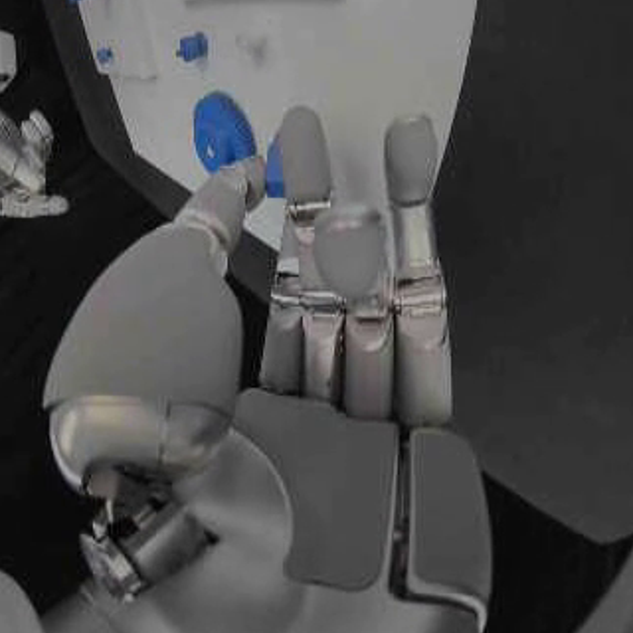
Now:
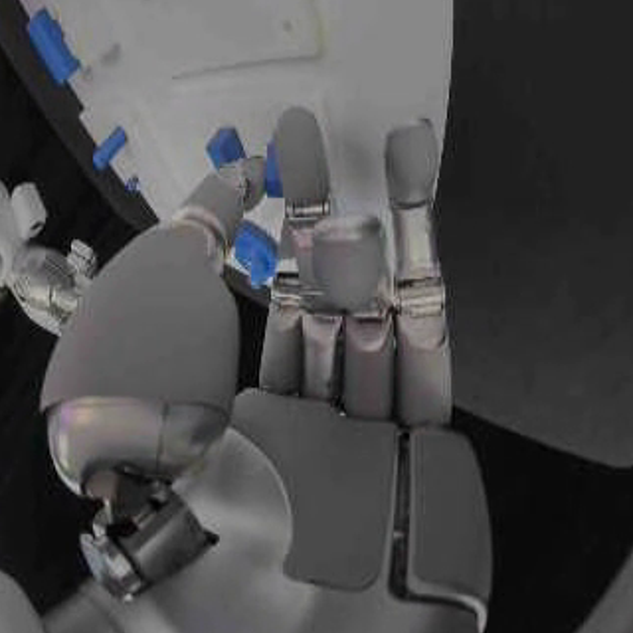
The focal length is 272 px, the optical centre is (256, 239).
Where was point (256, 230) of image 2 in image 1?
[223, 93]
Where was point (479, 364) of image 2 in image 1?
[478, 360]
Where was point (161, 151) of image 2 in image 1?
out of view
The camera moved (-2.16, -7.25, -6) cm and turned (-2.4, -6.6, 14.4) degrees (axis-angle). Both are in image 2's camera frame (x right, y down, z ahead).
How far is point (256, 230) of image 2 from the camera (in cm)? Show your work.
In image 1: (223, 93)
Lens distortion: too large to triangulate
Depth by eye ≈ 22.8 cm
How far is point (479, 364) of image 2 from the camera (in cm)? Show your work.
In image 1: (478, 360)
Lens distortion: too large to triangulate
Depth by eye ≈ 18.7 cm
